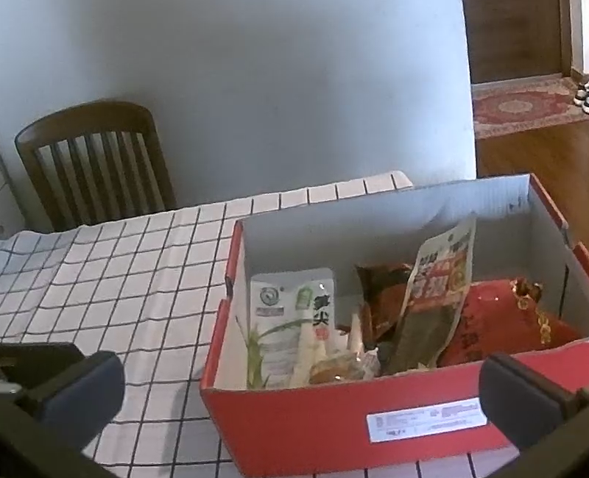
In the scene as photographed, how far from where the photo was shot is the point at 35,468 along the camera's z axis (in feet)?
0.21

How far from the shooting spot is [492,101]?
2717 mm

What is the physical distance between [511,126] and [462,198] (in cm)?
222.8

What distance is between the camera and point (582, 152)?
2155 mm

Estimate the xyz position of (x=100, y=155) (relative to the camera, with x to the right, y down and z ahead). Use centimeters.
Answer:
(-50.6, -21.6, 135.8)

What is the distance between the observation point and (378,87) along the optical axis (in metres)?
1.32

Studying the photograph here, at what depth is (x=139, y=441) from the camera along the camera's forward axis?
1.430 ft

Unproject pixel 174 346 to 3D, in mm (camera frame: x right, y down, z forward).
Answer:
(-120, 108, 532)

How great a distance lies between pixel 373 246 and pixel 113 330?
294 mm

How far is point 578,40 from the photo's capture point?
259.2 cm

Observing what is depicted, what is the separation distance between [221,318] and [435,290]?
0.530 feet

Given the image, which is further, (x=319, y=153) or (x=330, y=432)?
(x=319, y=153)

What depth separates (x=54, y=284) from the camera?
67.5cm

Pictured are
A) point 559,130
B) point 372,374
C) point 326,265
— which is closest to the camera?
point 372,374

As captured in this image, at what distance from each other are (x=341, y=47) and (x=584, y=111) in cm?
177.4

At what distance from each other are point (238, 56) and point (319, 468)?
1095 mm

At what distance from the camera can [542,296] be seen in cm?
46.4

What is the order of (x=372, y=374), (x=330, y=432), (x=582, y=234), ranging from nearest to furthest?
(x=330, y=432) < (x=372, y=374) < (x=582, y=234)

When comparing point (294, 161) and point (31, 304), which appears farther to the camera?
point (294, 161)

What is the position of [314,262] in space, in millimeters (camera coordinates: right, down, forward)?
(18, 22, 520)

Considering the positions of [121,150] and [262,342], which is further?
[121,150]

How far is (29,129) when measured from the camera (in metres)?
1.30

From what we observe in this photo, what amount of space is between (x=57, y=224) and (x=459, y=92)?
3.772 feet
